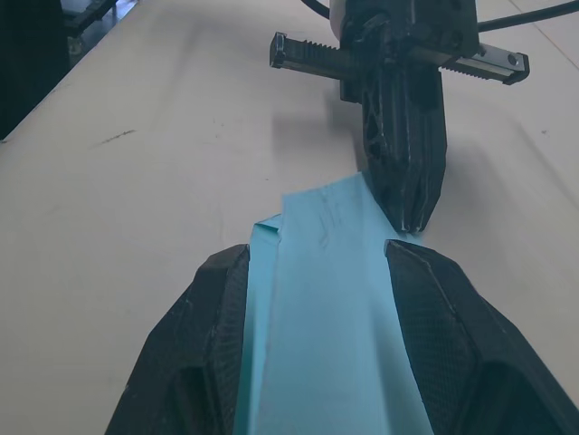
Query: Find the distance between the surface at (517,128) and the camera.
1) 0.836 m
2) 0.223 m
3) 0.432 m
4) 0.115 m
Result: 2
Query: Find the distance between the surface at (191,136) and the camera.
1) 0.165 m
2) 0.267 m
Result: 1
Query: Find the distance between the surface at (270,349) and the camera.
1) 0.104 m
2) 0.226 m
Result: 1
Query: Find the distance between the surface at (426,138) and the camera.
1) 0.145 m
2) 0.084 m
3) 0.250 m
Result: 1
